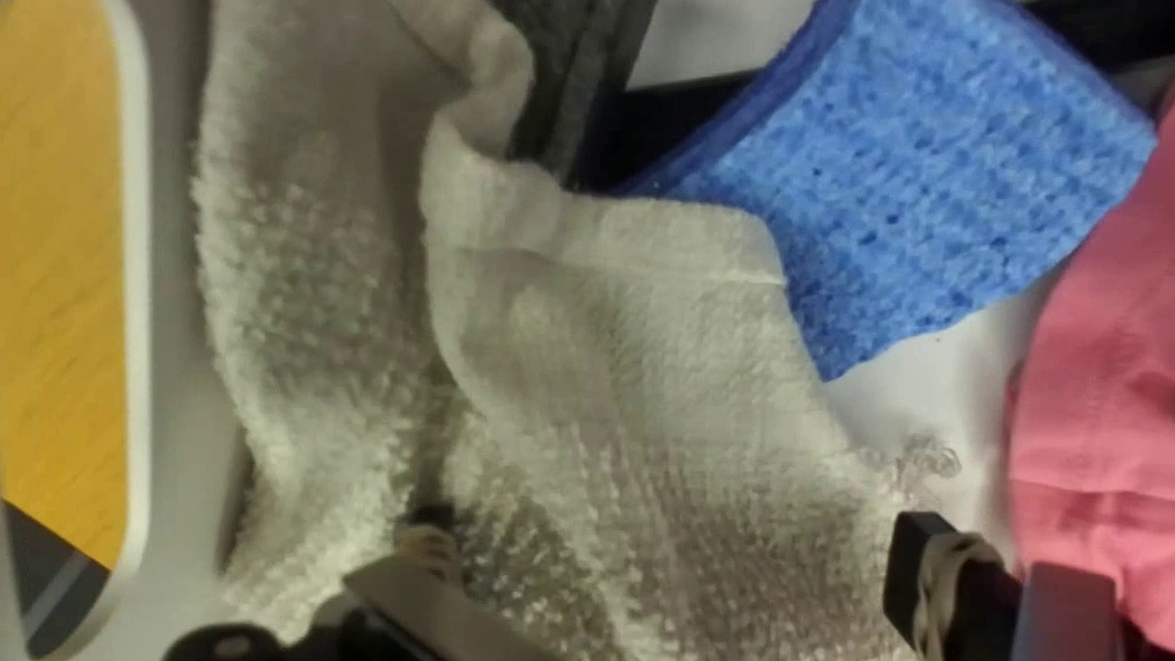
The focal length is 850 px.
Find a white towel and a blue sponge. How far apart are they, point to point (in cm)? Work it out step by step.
White towel: at (605, 382), depth ≈ 16.0 cm
Blue sponge: at (917, 175), depth ≈ 15.4 cm
Difference across the image ≈ 6.7 cm
Depth difference = 16.0 - 15.4 = 0.6 cm
Straight-line distance = sqrt(difference across the image^2 + depth difference^2) = sqrt(6.7^2 + 0.6^2) = 6.7 cm
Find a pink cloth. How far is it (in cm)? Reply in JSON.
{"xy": [1137, 442], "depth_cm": 18.2}
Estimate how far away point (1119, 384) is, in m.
0.178
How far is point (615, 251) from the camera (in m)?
0.162
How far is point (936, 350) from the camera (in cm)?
19.4
